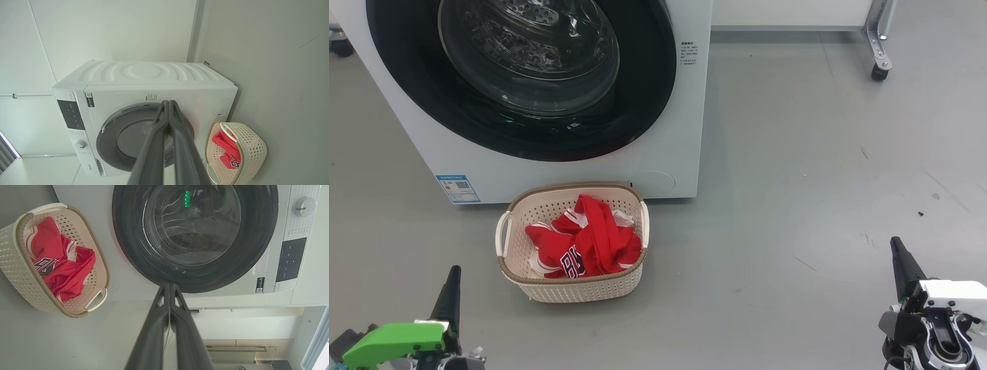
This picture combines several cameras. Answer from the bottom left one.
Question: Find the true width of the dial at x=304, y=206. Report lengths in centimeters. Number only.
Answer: 6

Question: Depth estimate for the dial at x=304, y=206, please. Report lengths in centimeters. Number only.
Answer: 42

